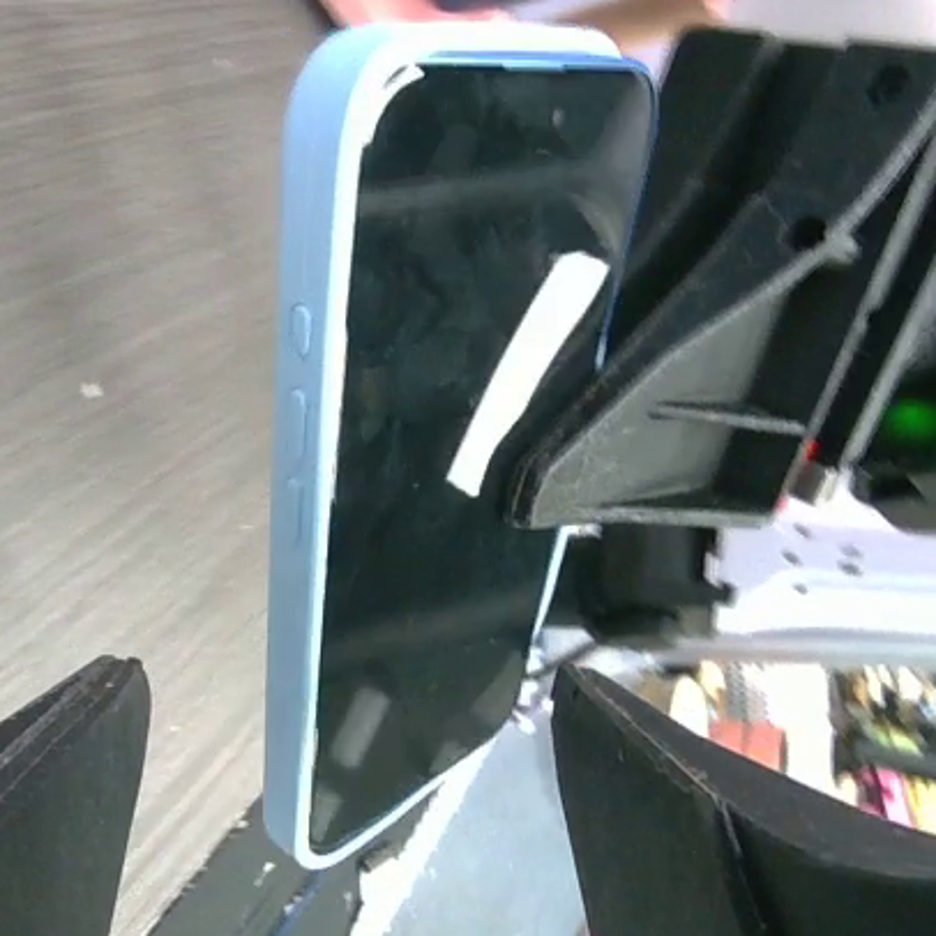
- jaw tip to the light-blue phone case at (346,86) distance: 8.6 centimeters
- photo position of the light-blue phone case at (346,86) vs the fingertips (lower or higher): higher
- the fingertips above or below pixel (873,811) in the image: above
